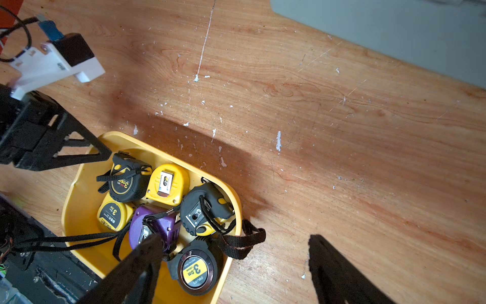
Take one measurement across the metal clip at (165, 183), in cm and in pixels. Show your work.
True size ≈ 2.8 cm
Edges: (164, 193), (167, 172)
Size in pixels = √((167 − 164)² + (193 − 172)²) = 21 px
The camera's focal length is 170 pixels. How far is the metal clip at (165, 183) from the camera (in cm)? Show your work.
Distance from the camera = focal length × true size / size in pixels = 170 × 2.8 / 21 = 22.7 cm
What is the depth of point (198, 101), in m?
0.29
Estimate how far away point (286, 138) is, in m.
0.25
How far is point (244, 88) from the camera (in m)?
0.27
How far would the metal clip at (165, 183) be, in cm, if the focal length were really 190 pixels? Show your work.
Distance from the camera = focal length × true size / size in pixels = 190 × 2.8 / 21 = 25.3 cm
